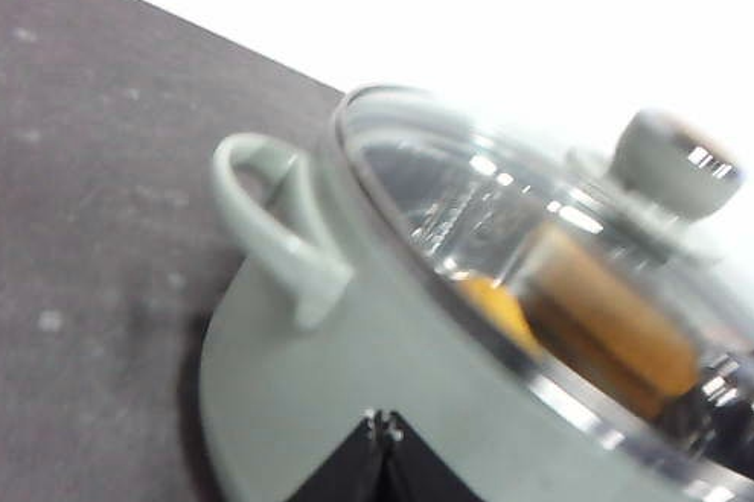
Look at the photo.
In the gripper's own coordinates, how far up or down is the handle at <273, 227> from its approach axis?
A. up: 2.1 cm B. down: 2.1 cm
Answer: A. up: 2.1 cm
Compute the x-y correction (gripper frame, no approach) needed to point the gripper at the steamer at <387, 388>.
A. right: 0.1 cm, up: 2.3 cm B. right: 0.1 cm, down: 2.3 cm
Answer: B. right: 0.1 cm, down: 2.3 cm
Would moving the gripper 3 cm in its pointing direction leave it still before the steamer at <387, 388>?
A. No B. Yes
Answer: B. Yes
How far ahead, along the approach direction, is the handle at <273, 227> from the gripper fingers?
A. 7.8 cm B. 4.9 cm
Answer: A. 7.8 cm
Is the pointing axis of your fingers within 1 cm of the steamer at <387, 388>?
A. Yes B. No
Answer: B. No
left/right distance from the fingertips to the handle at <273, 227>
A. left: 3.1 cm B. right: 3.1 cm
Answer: A. left: 3.1 cm
